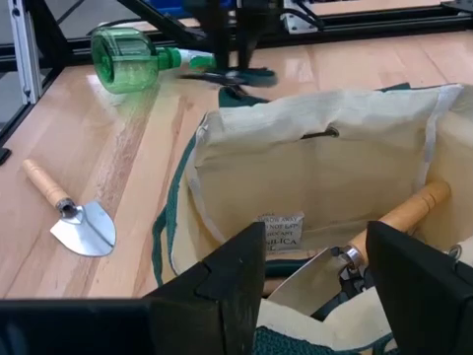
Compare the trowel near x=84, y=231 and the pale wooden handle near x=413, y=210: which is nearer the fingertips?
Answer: pale wooden handle
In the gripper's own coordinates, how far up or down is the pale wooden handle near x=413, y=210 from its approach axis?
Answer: down: 0.038 m
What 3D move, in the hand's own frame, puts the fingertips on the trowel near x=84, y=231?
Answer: left: 0.205 m, down: 0.098 m, forward: 0.174 m
